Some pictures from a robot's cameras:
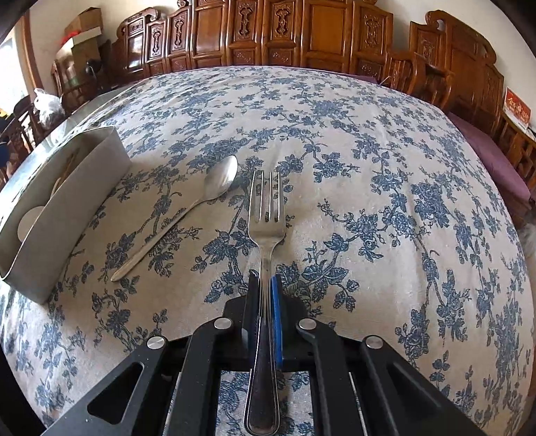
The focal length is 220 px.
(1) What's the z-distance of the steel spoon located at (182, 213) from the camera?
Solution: The steel spoon located at (182, 213) has a depth from the camera of 6.5 in.
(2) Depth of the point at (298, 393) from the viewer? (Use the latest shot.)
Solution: Measured from the camera, the point at (298, 393) is 3.4 in away.
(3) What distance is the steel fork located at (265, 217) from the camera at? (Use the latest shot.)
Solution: From the lens, the steel fork located at (265, 217) is about 6.2 in away.
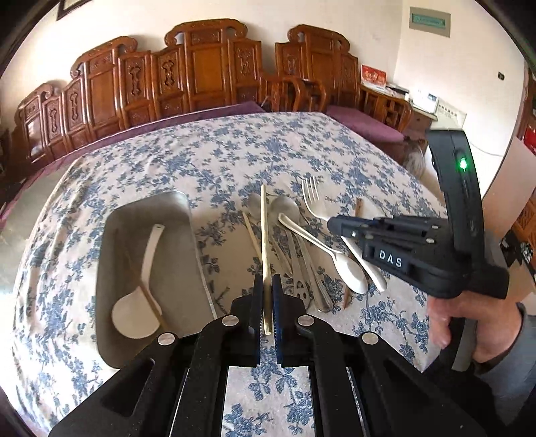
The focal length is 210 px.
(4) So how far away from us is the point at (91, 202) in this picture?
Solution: Judging by eye, the point at (91, 202) is 12.2 in from the camera.
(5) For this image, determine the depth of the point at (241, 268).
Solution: Seen from the camera, the point at (241, 268) lies at a depth of 9.5 in.
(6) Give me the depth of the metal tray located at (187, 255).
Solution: Judging by eye, the metal tray located at (187, 255) is 9.7 in from the camera.
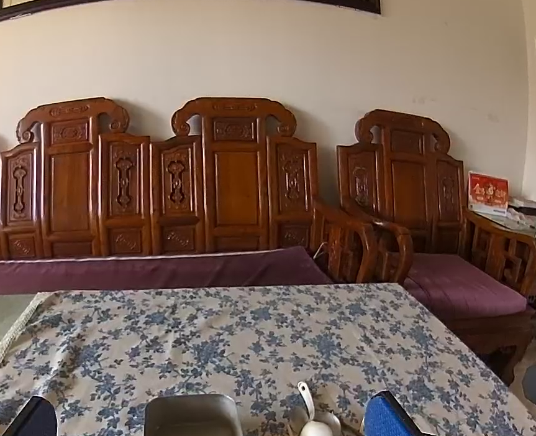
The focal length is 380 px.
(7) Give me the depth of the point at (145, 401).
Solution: Measured from the camera, the point at (145, 401) is 20.3 in away.
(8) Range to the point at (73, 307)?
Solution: Looking through the camera, the point at (73, 307) is about 31.5 in away.
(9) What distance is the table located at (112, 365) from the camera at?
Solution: The depth at the table located at (112, 365) is 23.5 in.
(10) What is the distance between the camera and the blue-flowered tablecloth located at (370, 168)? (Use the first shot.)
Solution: Judging by eye, the blue-flowered tablecloth located at (370, 168) is 7.9 in from the camera.
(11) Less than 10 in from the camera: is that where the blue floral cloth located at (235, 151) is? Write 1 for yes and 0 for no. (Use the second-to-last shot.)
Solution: 0
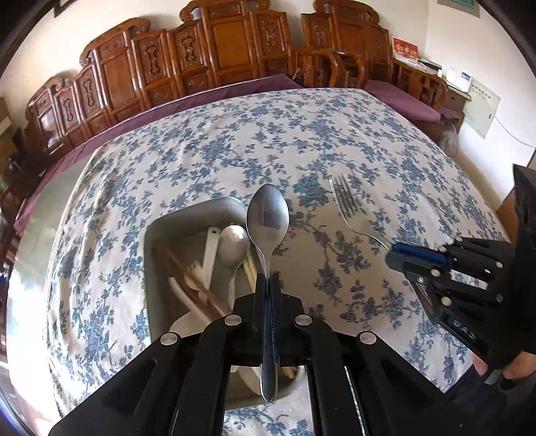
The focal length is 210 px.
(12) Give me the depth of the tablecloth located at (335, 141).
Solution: The estimated depth of the tablecloth located at (335, 141) from the camera is 14.5 in.
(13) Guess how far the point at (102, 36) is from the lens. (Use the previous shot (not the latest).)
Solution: Judging by eye, the point at (102, 36) is 57.1 in from the camera.
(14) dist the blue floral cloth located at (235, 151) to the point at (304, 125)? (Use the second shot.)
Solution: From the blue floral cloth located at (235, 151) to the point at (304, 125) it is 11.4 in.
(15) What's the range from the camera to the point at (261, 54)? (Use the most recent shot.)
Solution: The camera is separated from the point at (261, 54) by 34.9 in.
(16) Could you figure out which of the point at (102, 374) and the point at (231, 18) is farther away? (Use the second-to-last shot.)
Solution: Between the point at (102, 374) and the point at (231, 18), the greater distance from the camera belongs to the point at (231, 18).
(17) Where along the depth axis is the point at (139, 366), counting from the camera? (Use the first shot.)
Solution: The point at (139, 366) is at a depth of 1.9 in.
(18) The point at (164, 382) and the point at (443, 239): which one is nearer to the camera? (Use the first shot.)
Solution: Weighing the point at (164, 382) against the point at (443, 239) for camera distance, the nearer is the point at (164, 382).
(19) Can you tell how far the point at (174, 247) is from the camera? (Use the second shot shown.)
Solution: The point at (174, 247) sits 10.0 in from the camera.
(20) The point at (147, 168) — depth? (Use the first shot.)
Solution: The depth of the point at (147, 168) is 8.3 in.
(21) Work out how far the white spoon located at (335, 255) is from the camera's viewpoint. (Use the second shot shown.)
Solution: The camera is separated from the white spoon located at (335, 255) by 9.4 in.
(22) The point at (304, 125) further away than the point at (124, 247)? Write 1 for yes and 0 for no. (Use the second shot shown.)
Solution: 1
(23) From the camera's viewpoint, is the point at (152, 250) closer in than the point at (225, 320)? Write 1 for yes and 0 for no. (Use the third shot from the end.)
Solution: 0
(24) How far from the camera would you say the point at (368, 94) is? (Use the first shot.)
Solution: Measured from the camera, the point at (368, 94) is 14.6 in away.
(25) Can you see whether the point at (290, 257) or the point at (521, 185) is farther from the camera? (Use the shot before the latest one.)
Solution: Between the point at (290, 257) and the point at (521, 185), the one lying at greater depth is the point at (521, 185).
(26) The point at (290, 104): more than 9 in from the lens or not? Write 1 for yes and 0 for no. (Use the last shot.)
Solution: 1
